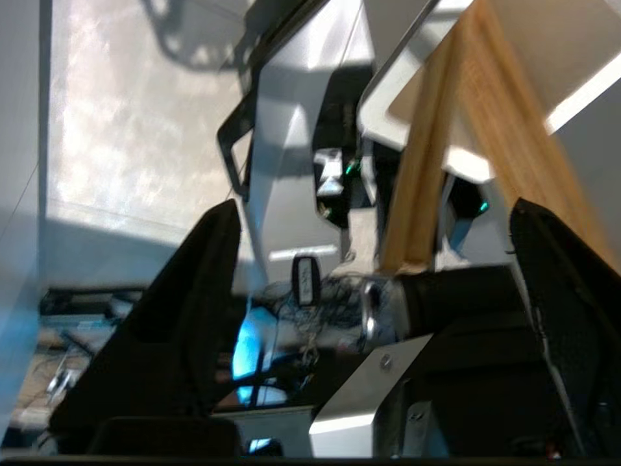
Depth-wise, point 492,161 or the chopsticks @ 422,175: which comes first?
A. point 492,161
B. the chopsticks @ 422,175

B. the chopsticks @ 422,175

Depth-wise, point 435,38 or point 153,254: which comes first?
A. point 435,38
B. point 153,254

A. point 435,38

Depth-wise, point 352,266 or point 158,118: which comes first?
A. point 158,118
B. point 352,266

A. point 158,118

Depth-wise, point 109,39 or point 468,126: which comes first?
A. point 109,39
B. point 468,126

B. point 468,126

